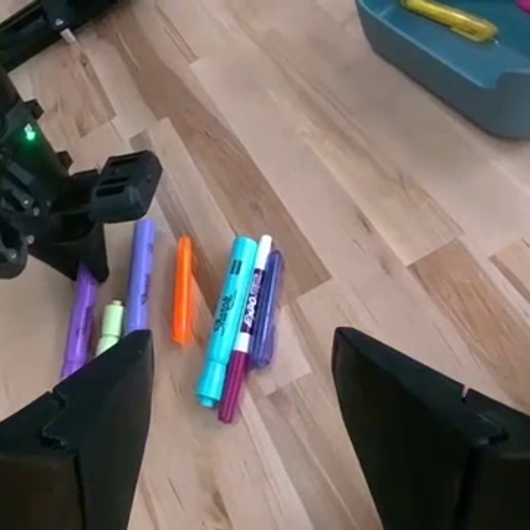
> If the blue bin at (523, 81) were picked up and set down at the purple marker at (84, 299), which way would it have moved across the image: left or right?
Left.
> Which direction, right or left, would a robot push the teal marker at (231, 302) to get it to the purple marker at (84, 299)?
Left.
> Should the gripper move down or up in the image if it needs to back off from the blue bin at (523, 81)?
Down.
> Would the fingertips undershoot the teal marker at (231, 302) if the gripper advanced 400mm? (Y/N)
N.
